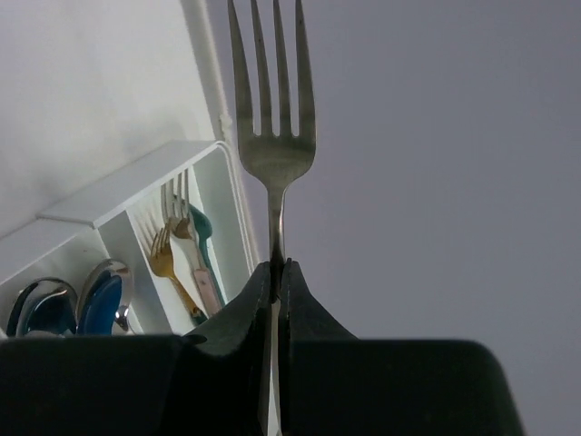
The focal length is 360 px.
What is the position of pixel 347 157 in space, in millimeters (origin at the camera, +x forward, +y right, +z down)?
(330, 50, -58)

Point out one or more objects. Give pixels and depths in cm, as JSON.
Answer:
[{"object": "tray", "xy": [136, 196], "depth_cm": 19.8}, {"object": "pink-handled fork", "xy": [184, 222], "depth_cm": 28.6}, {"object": "gold fork", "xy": [163, 257], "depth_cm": 26.8}, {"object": "silver fork", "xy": [272, 136], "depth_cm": 12.4}]

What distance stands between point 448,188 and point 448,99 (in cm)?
7.8

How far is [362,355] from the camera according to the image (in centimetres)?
3.2

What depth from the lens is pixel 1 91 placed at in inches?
6.48

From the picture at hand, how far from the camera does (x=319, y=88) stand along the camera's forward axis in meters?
0.302

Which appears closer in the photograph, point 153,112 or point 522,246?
point 153,112

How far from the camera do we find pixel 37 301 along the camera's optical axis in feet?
0.539

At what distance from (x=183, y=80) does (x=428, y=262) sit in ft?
0.936

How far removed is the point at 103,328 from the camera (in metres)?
0.202

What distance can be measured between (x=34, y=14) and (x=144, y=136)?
0.088 meters

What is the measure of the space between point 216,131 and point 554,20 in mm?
259

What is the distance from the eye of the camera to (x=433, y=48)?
0.838 feet

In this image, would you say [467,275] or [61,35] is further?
[467,275]

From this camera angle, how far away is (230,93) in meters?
0.323

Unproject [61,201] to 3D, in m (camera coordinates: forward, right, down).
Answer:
(0.196, -0.127, -0.011)

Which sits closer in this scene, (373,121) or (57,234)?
(57,234)

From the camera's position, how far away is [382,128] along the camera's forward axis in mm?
303
